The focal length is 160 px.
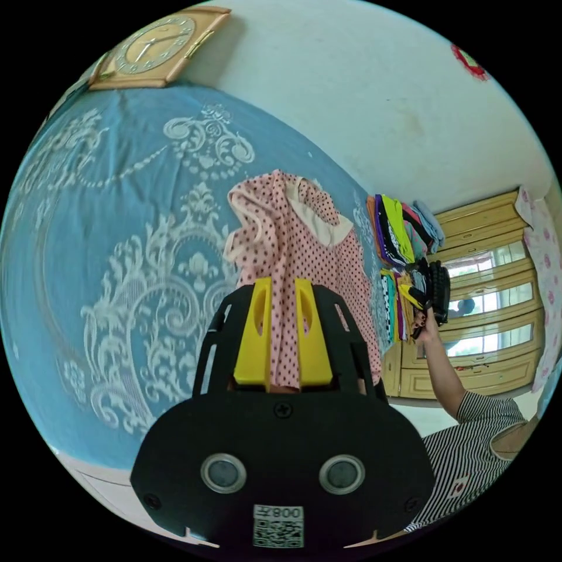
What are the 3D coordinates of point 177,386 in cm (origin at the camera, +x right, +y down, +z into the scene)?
(-18.9, 17.7, 22.4)

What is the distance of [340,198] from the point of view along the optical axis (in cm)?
77.4

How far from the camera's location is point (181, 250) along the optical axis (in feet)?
0.916

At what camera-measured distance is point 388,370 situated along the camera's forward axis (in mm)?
1756

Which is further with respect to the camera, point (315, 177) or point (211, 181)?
point (315, 177)

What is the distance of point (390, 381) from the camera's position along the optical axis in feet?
5.648

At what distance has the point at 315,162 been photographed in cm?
68.3

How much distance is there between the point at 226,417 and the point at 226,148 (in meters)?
0.583

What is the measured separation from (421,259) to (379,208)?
2.182 feet

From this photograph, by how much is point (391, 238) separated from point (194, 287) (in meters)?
1.112

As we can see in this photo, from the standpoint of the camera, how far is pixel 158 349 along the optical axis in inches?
8.71

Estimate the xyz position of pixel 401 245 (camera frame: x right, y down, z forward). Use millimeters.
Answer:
(746, -257, 862)

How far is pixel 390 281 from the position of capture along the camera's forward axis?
912 mm

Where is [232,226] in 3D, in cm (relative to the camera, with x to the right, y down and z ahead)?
(-11.9, -14.0, 36.0)

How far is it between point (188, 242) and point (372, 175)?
134.8cm

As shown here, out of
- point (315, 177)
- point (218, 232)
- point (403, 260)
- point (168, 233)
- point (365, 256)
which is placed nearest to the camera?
point (168, 233)

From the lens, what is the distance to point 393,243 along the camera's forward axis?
899 mm

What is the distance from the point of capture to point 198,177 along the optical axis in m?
0.315

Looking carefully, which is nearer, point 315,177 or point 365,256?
point 315,177

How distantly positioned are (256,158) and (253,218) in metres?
0.268

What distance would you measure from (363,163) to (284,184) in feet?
2.893

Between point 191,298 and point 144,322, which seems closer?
point 144,322

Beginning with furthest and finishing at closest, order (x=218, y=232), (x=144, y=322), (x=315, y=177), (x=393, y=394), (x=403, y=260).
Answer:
(x=393, y=394) > (x=403, y=260) > (x=315, y=177) > (x=218, y=232) > (x=144, y=322)
